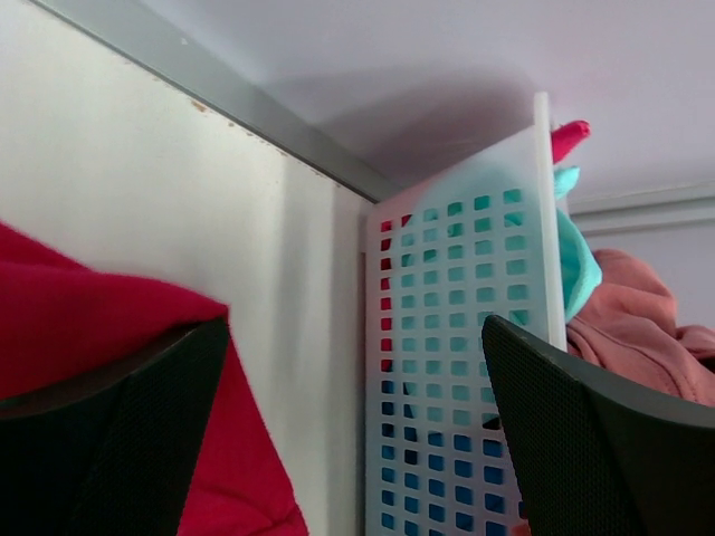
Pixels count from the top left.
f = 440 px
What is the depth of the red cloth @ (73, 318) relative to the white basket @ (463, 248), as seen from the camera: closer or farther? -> closer
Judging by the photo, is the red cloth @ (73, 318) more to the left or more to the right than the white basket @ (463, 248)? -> left
